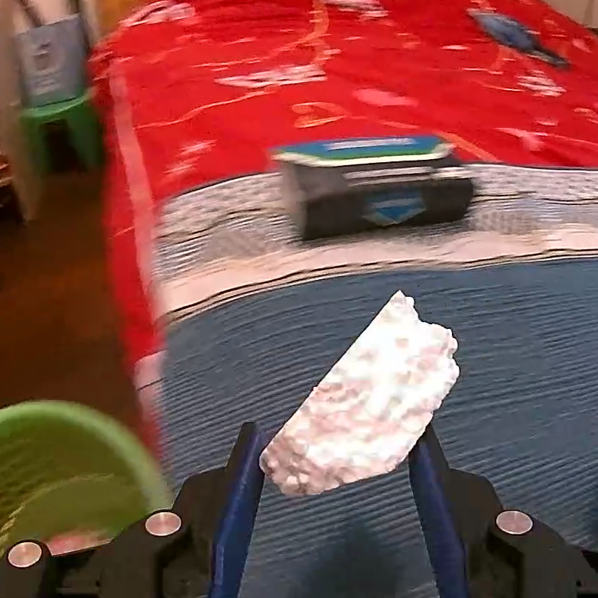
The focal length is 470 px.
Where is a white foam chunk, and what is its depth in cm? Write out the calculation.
Position in the image: (370, 410)
Endpoints: (325, 376), (411, 448)
Span in pixels = sqrt((411 - 325)^2 + (448 - 376)^2) = 112 px
True span ≈ 2.7 cm
Distance from the camera = focal length * true span / span in pixels = 470 * 2.7 / 112 = 11.3 cm
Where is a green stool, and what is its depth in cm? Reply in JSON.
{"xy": [76, 113], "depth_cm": 131.0}
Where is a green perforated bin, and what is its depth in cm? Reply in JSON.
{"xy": [43, 472], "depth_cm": 41.7}
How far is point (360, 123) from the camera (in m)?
0.574
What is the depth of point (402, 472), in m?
0.240
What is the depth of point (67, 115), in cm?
129.4
